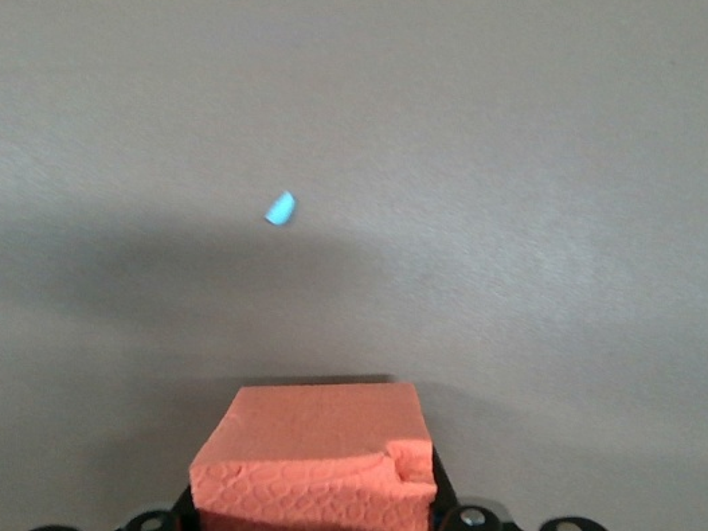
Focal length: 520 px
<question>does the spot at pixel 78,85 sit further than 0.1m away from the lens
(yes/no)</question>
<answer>Yes</answer>
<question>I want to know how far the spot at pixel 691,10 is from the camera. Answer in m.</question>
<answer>0.188m</answer>
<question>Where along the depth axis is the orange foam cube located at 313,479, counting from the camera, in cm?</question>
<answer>11.3cm</answer>
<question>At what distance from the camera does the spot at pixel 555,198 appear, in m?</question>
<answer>0.188m</answer>
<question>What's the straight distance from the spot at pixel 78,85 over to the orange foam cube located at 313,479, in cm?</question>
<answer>15.8cm</answer>
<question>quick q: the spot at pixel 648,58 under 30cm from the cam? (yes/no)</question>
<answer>Yes</answer>
